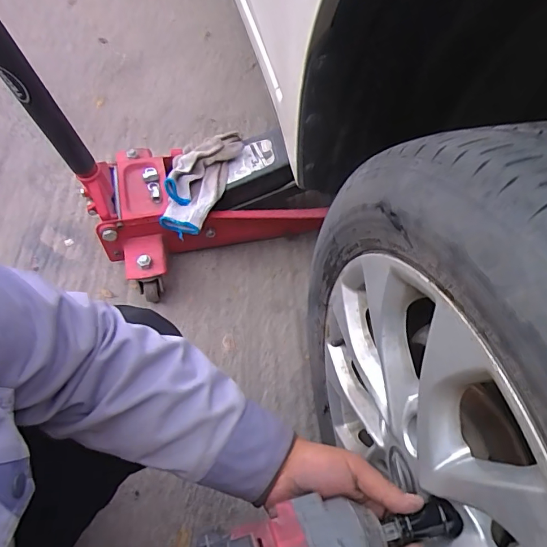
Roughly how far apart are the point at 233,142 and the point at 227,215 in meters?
0.141

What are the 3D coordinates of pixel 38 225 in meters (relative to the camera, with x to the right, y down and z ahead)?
(-0.512, -0.104, 0.956)

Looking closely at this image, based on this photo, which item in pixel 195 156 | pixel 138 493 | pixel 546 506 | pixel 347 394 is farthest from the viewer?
pixel 195 156

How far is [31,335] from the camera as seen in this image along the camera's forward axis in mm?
317

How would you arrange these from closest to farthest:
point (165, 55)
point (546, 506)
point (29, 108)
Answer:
point (546, 506), point (29, 108), point (165, 55)

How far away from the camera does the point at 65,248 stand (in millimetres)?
926

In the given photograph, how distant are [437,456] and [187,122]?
1062mm

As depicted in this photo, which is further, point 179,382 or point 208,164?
point 208,164

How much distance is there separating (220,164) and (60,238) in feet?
1.285

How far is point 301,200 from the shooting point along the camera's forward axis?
97.9 cm

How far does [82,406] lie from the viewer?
0.382 metres

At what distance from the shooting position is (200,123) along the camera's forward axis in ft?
3.816

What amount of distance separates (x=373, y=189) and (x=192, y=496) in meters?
0.588

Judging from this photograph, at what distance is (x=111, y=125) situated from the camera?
44.55 inches

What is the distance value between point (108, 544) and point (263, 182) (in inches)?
25.76

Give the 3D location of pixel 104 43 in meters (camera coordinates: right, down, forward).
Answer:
(-0.486, -0.662, 1.267)

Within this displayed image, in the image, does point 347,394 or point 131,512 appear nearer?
point 347,394

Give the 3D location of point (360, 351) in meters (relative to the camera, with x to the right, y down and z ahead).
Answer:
(0.098, 0.088, 0.495)

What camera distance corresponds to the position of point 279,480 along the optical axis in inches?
15.70

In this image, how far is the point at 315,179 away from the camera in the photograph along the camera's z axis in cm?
61.2

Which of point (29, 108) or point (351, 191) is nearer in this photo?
point (351, 191)

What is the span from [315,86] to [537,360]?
0.349m

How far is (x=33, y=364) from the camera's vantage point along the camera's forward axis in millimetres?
318
